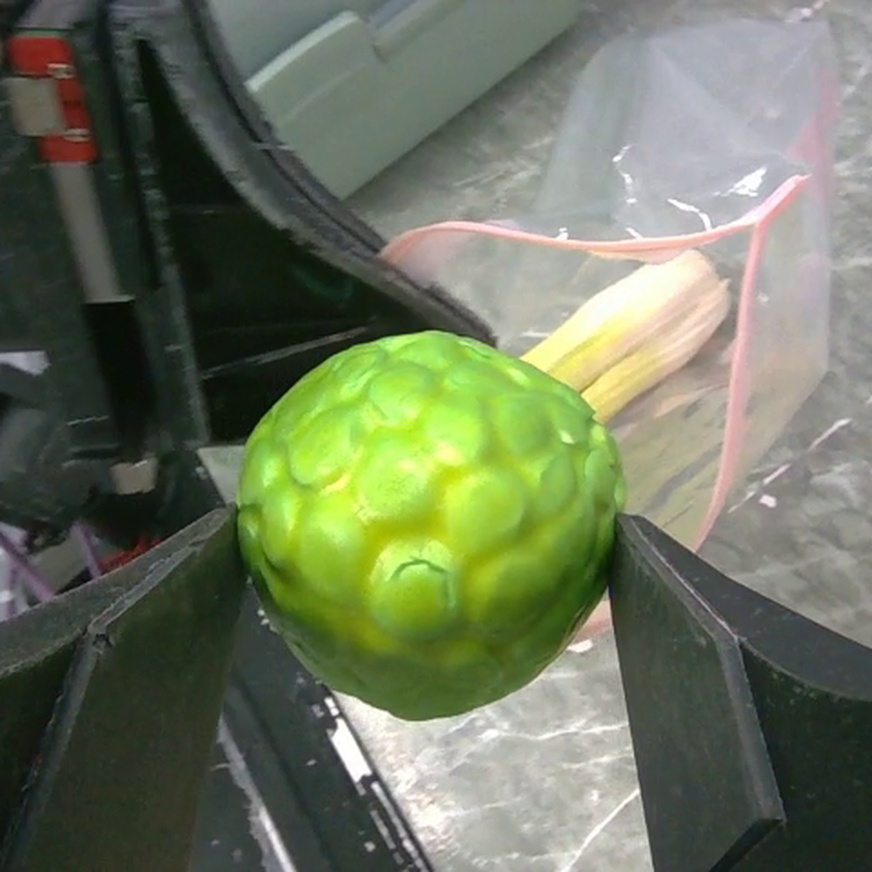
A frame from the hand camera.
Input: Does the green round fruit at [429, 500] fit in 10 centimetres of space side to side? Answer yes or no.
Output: yes
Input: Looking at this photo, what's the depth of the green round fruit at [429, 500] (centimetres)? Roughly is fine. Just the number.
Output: 12
